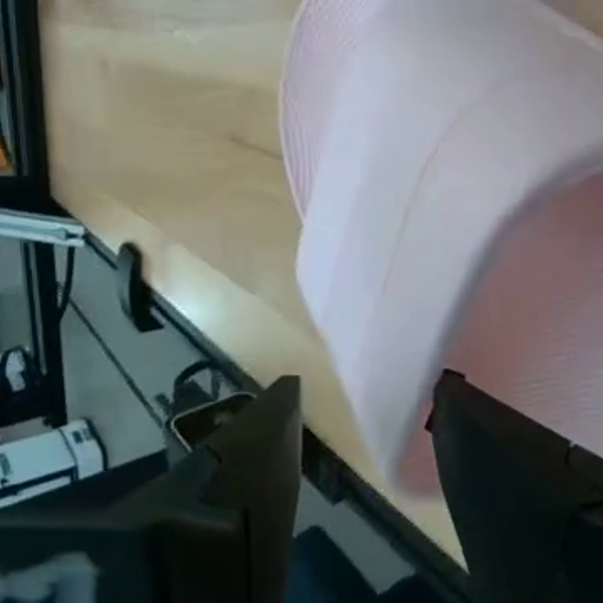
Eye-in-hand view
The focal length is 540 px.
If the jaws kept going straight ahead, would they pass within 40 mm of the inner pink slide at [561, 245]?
No
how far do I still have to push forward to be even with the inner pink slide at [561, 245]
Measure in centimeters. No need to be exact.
Approx. 3 cm
